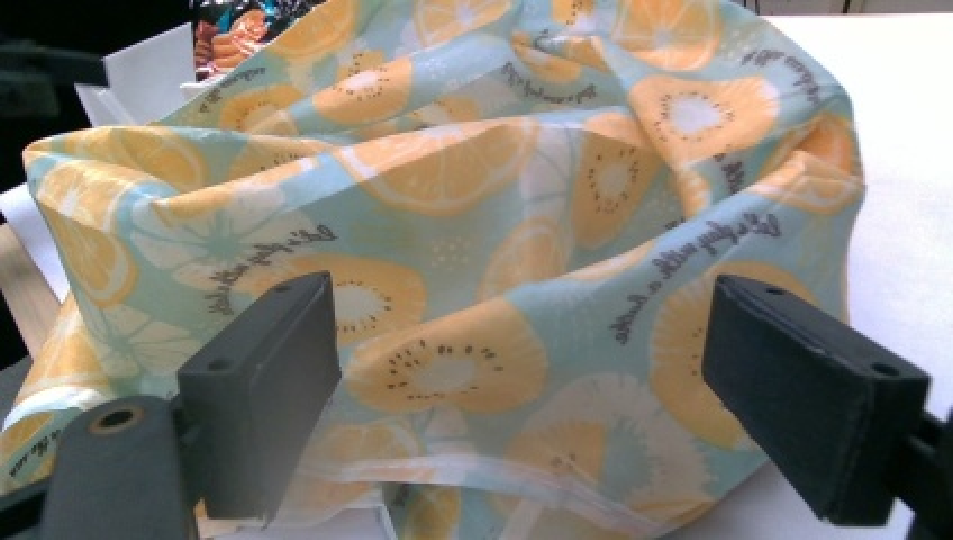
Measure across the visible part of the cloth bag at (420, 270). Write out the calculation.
Actual span ≈ 22.8 cm
Opposite edges: (66, 270), (843, 270)
Span in pixels = 843 - 66 = 777 px
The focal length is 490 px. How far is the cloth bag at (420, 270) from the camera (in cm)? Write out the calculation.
Depth = focal length × actual span / span in pixels = 490 × 22.8 / 777 = 14.4 cm
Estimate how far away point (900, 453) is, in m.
0.070
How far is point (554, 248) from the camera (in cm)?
14.5
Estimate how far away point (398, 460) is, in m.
0.158
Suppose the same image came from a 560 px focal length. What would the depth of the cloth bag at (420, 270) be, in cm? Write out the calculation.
Depth = focal length × actual span / span in pixels = 560 × 22.8 / 777 = 16.4 cm
